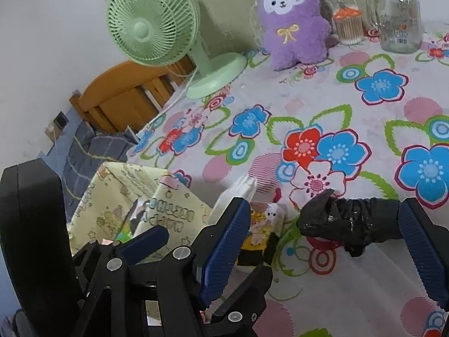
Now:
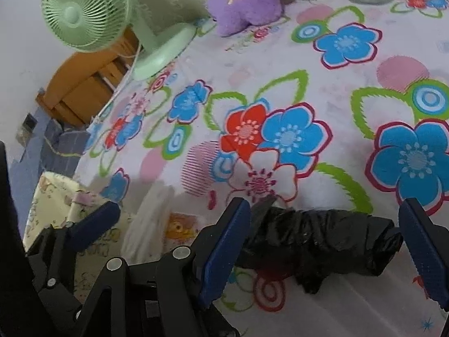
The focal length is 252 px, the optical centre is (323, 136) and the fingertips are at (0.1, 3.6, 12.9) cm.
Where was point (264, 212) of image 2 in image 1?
[323, 201]
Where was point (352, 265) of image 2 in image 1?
[388, 234]
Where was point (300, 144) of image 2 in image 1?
[347, 158]
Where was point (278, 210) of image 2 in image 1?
[336, 197]
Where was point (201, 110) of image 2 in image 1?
[263, 129]
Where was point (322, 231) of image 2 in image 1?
[368, 210]
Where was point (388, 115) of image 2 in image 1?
[411, 140]
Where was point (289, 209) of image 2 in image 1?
[341, 199]
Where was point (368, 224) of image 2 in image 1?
[398, 208]
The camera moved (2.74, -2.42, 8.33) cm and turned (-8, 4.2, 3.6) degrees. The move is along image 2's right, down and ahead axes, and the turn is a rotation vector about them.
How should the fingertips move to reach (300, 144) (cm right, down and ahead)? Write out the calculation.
Match in image 1: (347, 158)
Lens distortion: small
Corrected for the turn = (347, 158) rotated by (8, -4.2, -3.6) degrees = (329, 122)
Parallax in x = 329 - 300 = 29 px
Pixels from centre = 329 - 323 = 6 px
Depth = (focal length × move right - pixels from centre × move ahead) / parallax = (252 × 2.74 - 6 × 8.33) / 29 = (690.48 - 49.98) / 29 = 640.5 / 29 = 22.1 cm
Right of the camera = (x - centre x) × depth / focal length = (300 - 323) × 22.1 / 252 = -2.0 cm
Down from the camera = (y - centre y) × depth / focal length = (144 - 136) × 22.1 / 252 = 0.7 cm
From the fingertips = (right, down, depth) - fingertips = (-2.0, 0.7, 22.1) - (0.1, 3.6, 12.9) = (-2.1, -2.9, 9.2) cm
Between the fingers? no
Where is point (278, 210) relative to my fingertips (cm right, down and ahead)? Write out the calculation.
Match in image 1: (336, 197)
Lens distortion: small
Corrected for the turn = (336, 197) rotated by (8, -4.2, -3.6) degrees = (320, 160)
Parallax in y = 160 - 210 = -50 px
Pixels from centre = 160 - 136 = 24 px
Depth = (focal length × move down - pixels from centre × move ahead) / parallax = (252 × (-2.42) - 24 × 8.33) / (-50) = (-609.84 - 199.92) / (-50) = -809.76 / (-50) = 16.2 cm
Right of the camera ≈ -3.0 cm
Down from the camera ≈ 4.9 cm
From the fingertips = (right, down, depth) - fingertips = (-3.0, 4.9, 16.2) - (0.1, 3.6, 12.9) = (-3.1, 1.3, 3.3) cm
Between the fingers? no
